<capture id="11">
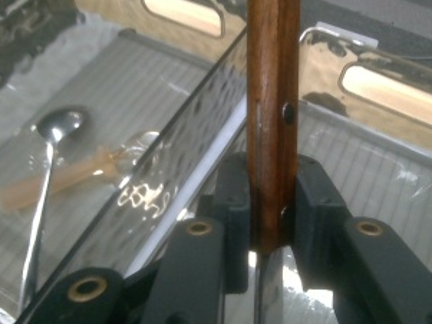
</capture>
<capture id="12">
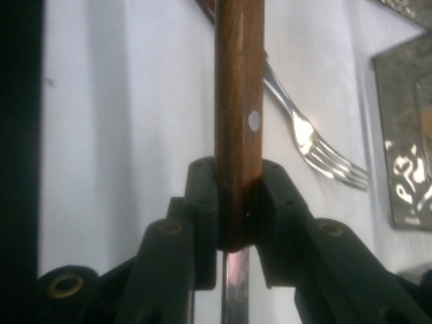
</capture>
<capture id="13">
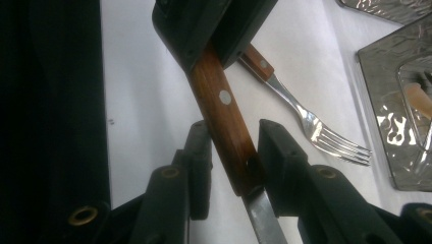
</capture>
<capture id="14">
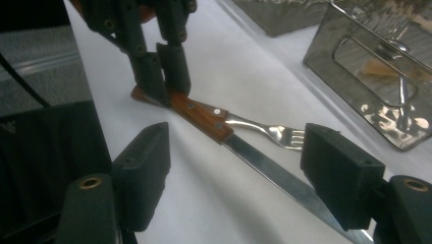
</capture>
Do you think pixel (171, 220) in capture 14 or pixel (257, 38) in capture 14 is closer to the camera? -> pixel (171, 220) in capture 14
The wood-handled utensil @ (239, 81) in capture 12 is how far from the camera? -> 7.0 centimetres
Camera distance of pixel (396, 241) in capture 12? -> 24.9 centimetres
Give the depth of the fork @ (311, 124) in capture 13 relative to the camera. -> 18.2 centimetres
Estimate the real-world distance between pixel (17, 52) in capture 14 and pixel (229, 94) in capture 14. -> 137.0 centimetres
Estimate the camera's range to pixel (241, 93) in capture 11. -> 27.1 centimetres
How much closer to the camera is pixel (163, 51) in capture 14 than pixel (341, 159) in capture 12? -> 4.6 centimetres
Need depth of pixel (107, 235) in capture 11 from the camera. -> 16.6 centimetres
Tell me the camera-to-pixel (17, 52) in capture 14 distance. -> 110.8 centimetres
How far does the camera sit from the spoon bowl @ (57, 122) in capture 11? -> 25.4 centimetres
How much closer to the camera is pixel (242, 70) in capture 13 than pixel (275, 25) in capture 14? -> 13.5 centimetres
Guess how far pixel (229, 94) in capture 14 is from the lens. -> 24.0 centimetres
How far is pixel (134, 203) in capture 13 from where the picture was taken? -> 6.2 centimetres
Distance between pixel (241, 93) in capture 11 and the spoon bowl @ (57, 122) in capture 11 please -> 15.0 centimetres
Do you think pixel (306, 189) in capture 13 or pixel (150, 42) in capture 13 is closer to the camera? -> pixel (306, 189) in capture 13
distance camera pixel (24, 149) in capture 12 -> 10.5 centimetres
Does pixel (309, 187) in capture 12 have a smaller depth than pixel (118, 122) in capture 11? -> yes
